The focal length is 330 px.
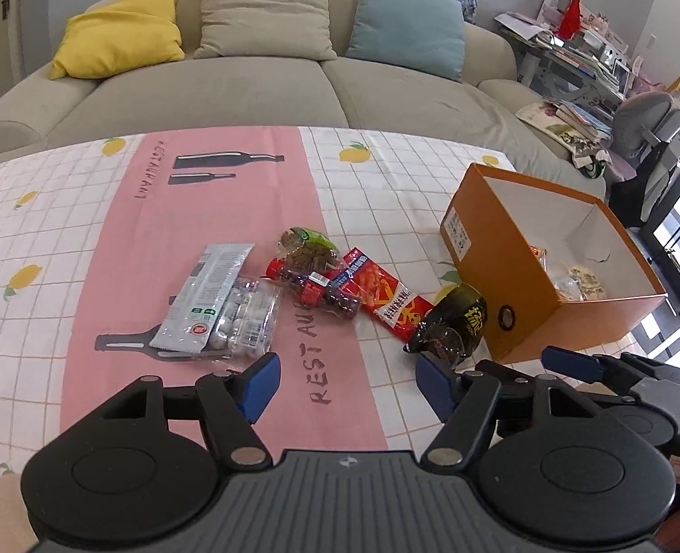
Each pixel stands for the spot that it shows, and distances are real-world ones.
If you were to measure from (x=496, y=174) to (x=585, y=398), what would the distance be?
1.233 feet

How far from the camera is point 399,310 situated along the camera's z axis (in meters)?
0.341

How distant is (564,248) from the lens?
19.54 inches

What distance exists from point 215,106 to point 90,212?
362mm

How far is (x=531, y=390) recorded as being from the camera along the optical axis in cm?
8.5

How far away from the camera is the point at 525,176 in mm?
390

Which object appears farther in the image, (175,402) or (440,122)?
(440,122)

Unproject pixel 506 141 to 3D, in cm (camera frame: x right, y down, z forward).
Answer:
(45.6, -37.3, 78.7)

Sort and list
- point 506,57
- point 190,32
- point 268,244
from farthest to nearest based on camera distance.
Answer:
point 506,57 > point 190,32 > point 268,244

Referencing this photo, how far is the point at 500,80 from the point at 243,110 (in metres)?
1.223

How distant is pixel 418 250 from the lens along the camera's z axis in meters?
0.416

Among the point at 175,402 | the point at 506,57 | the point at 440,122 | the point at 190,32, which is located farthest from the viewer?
the point at 506,57

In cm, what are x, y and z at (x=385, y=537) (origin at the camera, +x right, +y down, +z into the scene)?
(0.7, 4.0, 4.0)

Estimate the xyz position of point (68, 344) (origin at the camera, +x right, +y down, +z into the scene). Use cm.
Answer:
(-27.0, 6.6, 24.6)

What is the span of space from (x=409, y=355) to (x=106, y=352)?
0.967 ft

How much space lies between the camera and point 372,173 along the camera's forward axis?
20.26 inches

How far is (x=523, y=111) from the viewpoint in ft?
3.396

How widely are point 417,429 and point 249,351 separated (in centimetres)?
16.2

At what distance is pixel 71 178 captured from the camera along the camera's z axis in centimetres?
39.5

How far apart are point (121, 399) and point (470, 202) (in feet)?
1.279

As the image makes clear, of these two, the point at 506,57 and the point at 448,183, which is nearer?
the point at 448,183

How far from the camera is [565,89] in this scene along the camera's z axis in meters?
1.180

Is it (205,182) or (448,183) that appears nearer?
(205,182)
